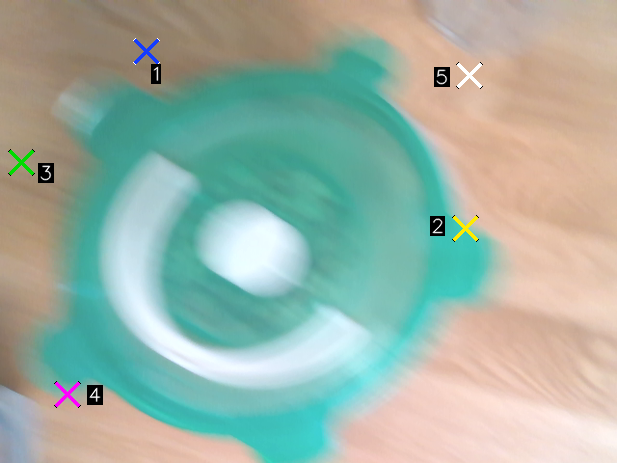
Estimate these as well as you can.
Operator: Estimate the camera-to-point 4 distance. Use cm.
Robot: About 32.1 cm
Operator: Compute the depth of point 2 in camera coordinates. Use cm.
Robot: About 32.2 cm
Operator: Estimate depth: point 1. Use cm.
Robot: About 32.5 cm
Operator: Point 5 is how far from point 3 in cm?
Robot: About 25.0 cm
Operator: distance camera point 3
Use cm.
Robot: About 32.4 cm
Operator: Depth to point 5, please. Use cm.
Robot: About 32.3 cm
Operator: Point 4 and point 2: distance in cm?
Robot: About 23.5 cm
